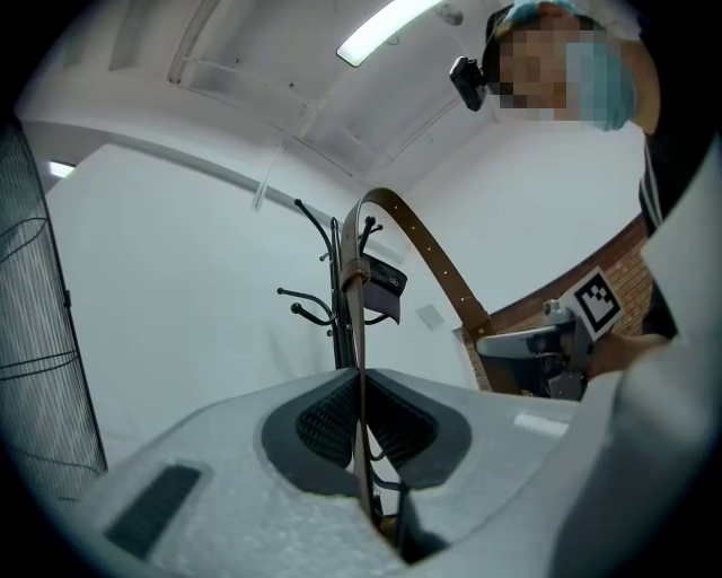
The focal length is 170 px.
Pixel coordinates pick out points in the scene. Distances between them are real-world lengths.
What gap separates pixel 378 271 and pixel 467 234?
58.71 inches

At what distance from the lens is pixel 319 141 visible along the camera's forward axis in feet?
4.612

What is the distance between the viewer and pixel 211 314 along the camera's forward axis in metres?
0.421

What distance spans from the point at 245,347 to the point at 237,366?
0.064 meters

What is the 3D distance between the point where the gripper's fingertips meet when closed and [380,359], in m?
0.790

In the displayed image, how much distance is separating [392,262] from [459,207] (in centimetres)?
96.9

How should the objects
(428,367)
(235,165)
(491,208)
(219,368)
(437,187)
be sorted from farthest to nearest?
(437,187) → (491,208) → (428,367) → (235,165) → (219,368)

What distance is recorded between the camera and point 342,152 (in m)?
1.559

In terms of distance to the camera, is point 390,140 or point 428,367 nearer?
point 428,367

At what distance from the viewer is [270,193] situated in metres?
0.786

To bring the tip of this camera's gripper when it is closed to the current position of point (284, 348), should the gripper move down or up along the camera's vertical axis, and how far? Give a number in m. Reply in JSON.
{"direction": "down", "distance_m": 0.156}

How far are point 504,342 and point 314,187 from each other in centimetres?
129.2

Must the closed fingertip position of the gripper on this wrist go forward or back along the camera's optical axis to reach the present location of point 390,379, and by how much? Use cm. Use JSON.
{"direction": "back", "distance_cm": 2.1}

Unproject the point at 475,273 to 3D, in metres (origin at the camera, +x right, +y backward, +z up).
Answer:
(0.967, -1.304, 0.121)

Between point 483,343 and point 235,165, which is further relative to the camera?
point 235,165

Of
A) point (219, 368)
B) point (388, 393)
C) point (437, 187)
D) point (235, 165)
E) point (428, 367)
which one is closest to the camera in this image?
point (388, 393)

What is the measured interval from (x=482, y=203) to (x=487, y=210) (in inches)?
4.20

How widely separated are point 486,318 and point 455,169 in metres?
2.277

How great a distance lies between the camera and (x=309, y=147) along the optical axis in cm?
135.7

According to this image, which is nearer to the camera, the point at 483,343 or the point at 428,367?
the point at 483,343

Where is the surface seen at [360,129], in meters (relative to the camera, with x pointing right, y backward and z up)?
(-0.023, -1.394, 1.654)

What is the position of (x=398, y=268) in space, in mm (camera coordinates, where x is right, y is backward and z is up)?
(324, -1499, 178)

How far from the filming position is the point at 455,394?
6.7cm

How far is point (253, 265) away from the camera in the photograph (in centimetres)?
59.1

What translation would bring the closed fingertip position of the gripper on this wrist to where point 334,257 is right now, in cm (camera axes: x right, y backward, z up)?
(-8.8, -36.4, 13.8)

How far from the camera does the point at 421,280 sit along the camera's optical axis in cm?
158.7

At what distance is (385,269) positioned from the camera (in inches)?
15.17
